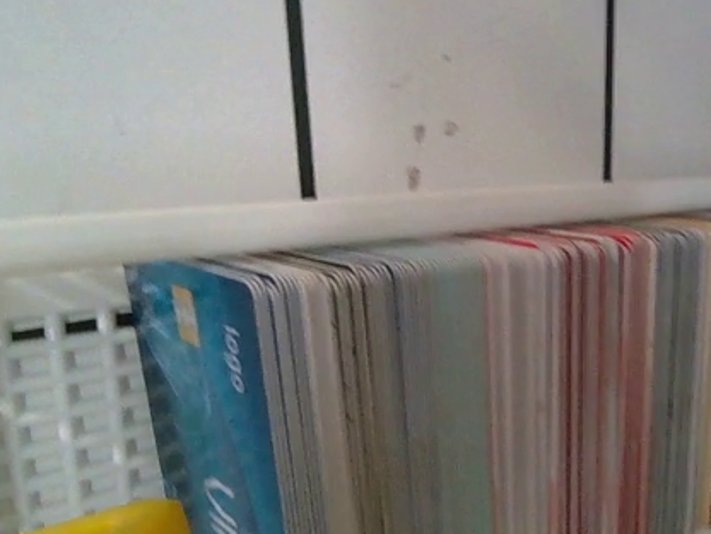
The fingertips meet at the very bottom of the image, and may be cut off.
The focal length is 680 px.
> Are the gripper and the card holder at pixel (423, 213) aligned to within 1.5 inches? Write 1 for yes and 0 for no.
1
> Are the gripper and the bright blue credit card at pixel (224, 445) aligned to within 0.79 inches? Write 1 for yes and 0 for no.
0
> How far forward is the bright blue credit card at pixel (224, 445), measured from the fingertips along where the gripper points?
2.7 centimetres more.
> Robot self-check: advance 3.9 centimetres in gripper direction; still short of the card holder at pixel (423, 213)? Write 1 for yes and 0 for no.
1
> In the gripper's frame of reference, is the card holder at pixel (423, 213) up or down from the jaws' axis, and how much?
It's 2.4 centimetres up.
